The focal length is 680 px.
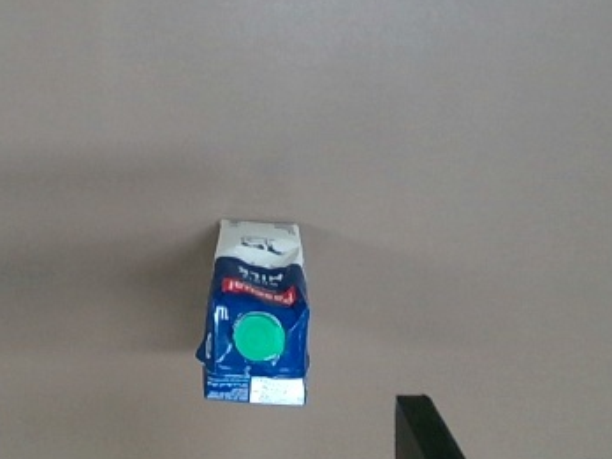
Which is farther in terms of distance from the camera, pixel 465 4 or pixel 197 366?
pixel 197 366

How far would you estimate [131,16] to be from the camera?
60.2 cm

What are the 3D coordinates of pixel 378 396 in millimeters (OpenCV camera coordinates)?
(72, 167, 719)

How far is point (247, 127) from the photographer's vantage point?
25.12 inches

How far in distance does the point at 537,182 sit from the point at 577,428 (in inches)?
10.41

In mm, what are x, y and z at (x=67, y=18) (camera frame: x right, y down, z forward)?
(-220, -195, 596)

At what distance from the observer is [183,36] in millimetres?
611

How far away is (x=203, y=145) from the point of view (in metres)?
0.638

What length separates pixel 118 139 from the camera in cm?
62.8

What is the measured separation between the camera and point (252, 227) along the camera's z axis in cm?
63.3

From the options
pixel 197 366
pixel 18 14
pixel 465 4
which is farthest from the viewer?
pixel 197 366

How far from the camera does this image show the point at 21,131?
616 mm

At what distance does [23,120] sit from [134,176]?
117 millimetres

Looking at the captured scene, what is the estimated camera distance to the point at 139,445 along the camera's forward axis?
0.706m

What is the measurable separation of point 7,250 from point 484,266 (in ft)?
1.533

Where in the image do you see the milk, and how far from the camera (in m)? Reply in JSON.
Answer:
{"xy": [257, 336], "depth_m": 0.464}

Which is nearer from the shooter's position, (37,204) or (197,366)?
(37,204)

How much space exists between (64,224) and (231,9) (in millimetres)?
260
